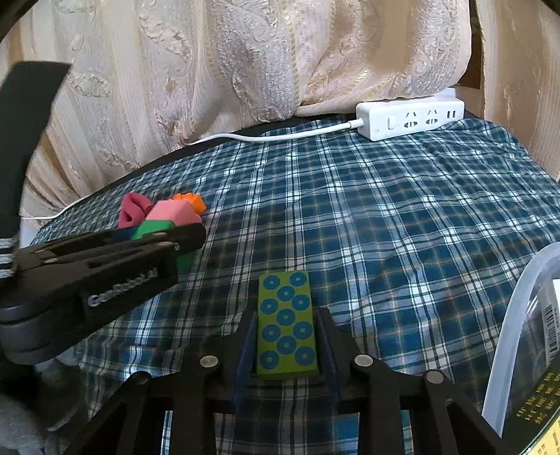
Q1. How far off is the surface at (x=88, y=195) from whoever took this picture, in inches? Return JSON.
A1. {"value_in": 17.7}

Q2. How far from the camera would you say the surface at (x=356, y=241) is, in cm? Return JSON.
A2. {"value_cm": 15.7}

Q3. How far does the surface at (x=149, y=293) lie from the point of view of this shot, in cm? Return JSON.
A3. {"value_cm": 7.6}

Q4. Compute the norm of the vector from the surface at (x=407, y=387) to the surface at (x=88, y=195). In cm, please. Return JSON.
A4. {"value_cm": 66.4}

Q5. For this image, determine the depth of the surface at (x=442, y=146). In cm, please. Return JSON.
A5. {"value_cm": 22.5}

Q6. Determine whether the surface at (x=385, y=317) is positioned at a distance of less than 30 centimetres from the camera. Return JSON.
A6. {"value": true}

